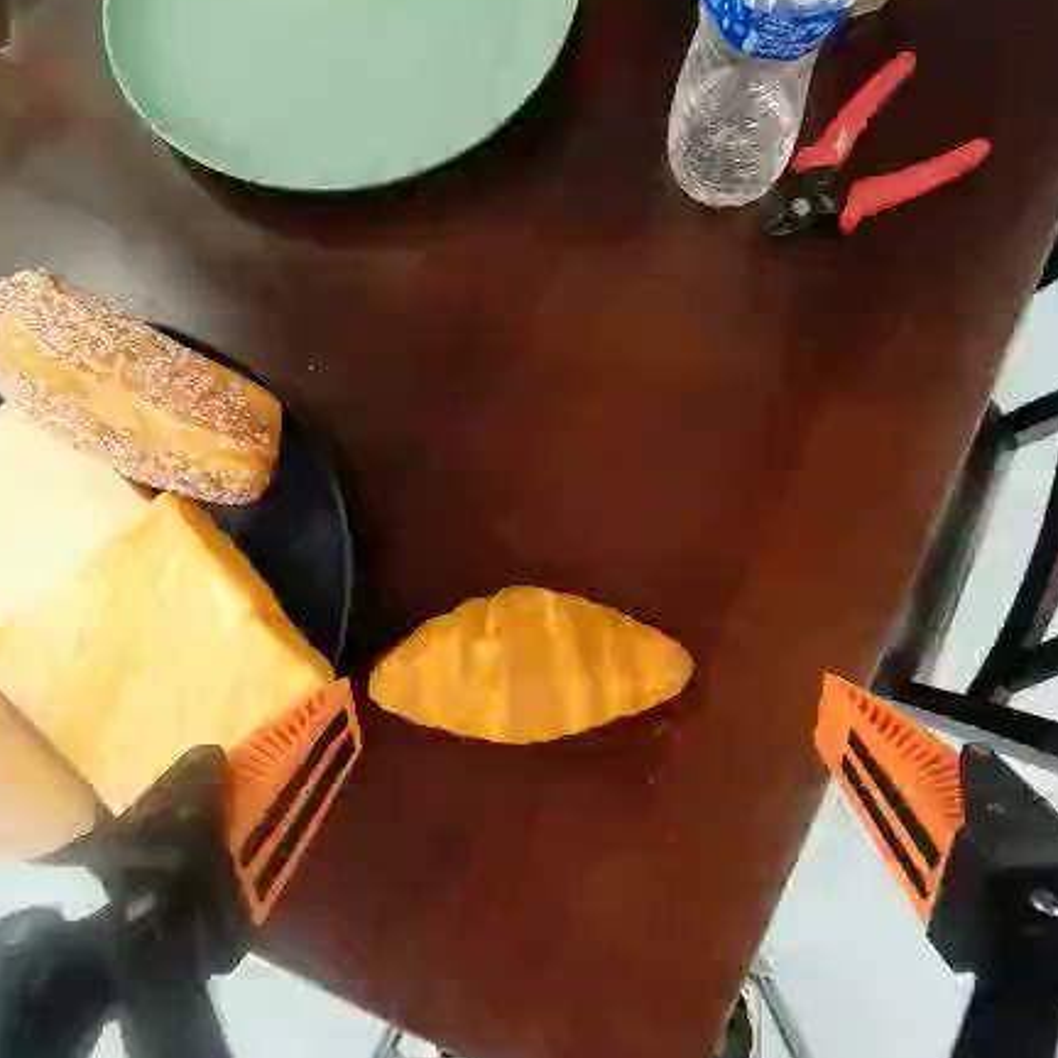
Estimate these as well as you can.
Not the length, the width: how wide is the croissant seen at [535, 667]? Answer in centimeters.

Roughly 6.5cm.

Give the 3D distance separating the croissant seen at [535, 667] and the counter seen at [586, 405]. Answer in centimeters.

Roughly 13.6cm.

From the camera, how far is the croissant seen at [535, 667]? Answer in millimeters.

Roughly 243mm.

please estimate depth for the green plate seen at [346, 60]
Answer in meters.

Roughly 0.307m.

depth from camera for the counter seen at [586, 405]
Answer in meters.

Roughly 0.295m.

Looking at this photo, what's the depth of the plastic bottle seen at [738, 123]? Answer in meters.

Roughly 0.251m.

